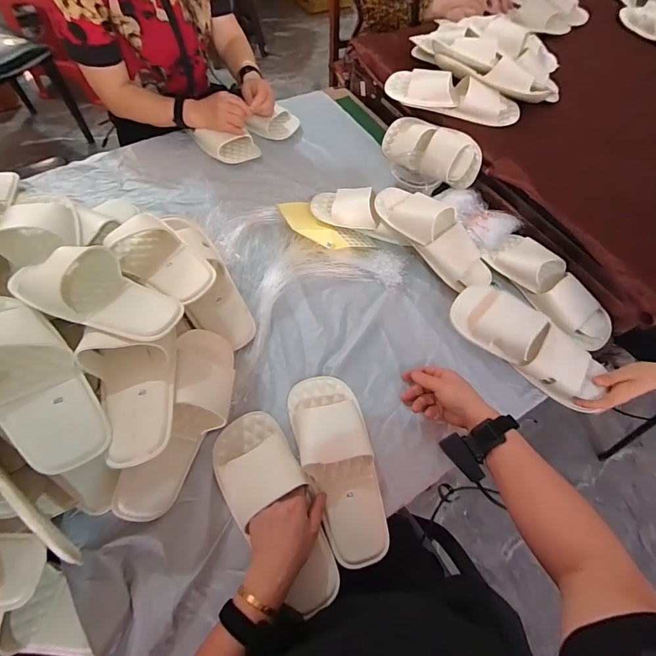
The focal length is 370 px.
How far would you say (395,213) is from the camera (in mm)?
708

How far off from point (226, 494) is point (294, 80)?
2.434m

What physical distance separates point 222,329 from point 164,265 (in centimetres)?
14.1

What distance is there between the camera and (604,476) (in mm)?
1243

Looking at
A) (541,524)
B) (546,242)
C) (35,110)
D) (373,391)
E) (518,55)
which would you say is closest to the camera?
(541,524)

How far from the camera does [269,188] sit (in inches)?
32.72

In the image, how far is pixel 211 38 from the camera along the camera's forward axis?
959 millimetres

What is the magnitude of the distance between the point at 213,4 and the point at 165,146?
1.295 ft

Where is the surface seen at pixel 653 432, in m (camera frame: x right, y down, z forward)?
(1.163, 0.374, 1.304)

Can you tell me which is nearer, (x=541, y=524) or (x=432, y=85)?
(x=541, y=524)

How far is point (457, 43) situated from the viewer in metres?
0.788

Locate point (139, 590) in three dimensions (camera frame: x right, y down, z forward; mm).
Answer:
(-240, 335, 466)

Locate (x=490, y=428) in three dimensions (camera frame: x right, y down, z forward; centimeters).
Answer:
(22.5, 14.0, 50.6)

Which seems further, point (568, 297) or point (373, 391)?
point (568, 297)

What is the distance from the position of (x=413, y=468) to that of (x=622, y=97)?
3.485 feet

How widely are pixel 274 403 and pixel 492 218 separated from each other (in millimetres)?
592

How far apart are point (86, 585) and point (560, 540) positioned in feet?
1.907

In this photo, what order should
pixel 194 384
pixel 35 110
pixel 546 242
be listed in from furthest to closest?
pixel 35 110 > pixel 546 242 > pixel 194 384

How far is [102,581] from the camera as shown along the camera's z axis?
0.470 metres

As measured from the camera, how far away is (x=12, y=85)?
1854 mm

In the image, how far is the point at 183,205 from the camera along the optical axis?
78.3 centimetres

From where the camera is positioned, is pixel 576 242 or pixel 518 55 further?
pixel 518 55

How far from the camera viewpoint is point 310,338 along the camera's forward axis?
654mm
